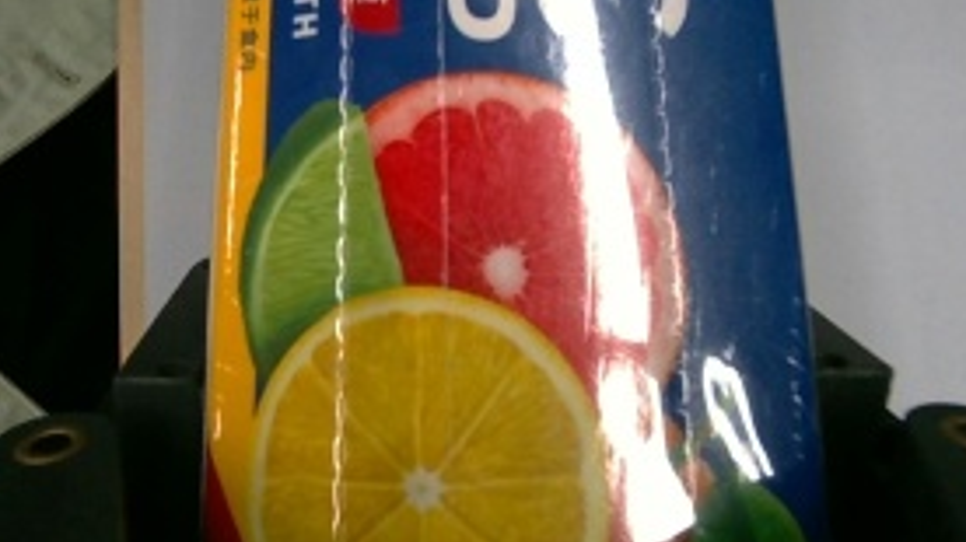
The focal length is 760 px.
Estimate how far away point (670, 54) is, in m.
0.08
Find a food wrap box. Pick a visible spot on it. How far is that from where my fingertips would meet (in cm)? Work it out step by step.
Where the fingertips would meet: pixel (461, 285), depth ≈ 11.2 cm
Food wrap box: pixel (512, 442), depth ≈ 6.8 cm
Forward = object depth - fingertip depth = 6.8 - 11.2 = -4.4 cm
Right of the fingertips ≈ 0.1 cm
Down from the fingertips ≈ 1.1 cm
Straight-line distance = √(forward² + right² + down²) = √((-4.4)² + 0.1² + 1.1²) = 4.5 cm
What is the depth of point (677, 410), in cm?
6.9
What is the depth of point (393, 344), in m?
0.07
